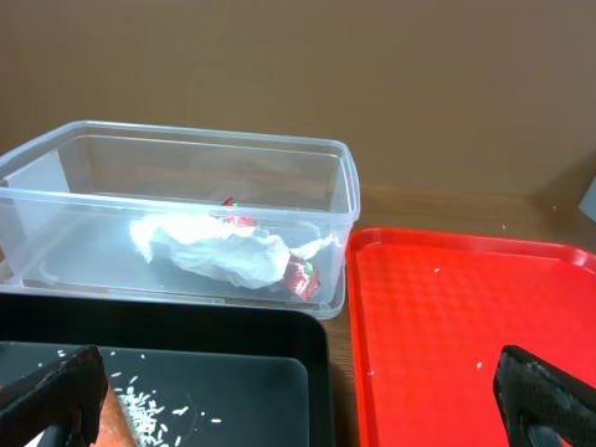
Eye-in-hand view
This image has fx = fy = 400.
Which has the larger distance to the camera, the point at (361, 348) or the point at (579, 139)? Reply in plain English.
=> It would be the point at (579, 139).
What's the depth to the point at (163, 92)? Reply in plain English.
=> It's roughly 570 mm from the lens.
Now find how far the point at (361, 348) is from the point at (579, 139). Reply in plain English.
=> About 486 mm.
What's the camera's distance to the point at (488, 62)? Reply in plain English.
=> Looks like 525 mm.
Depth to the point at (442, 241), please. Reply in plain English.
=> Close to 466 mm.
Which of these is closer to the viewer: the point at (396, 236) or the point at (359, 103)? Reply in plain English.
=> The point at (396, 236) is nearer.
